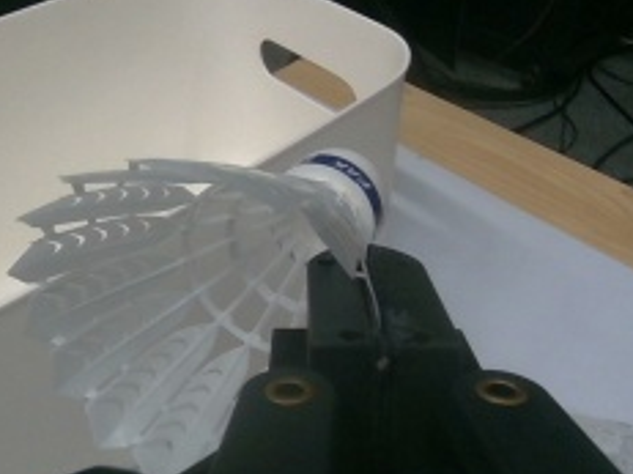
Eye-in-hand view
Which is nearer in depth, the point at column 116, row 138 or the point at column 338, row 384?
1. the point at column 116, row 138 2. the point at column 338, row 384
2
Which is nearer in depth, the point at column 565, row 338 or the point at column 593, row 231?
1. the point at column 593, row 231 2. the point at column 565, row 338
2
Which is nearer in depth, the point at column 532, row 450 or the point at column 20, row 127?
1. the point at column 20, row 127 2. the point at column 532, row 450
2
For this image, determine the depth of the point at column 332, row 39.
1. 308 millimeters 2. 591 millimeters
1
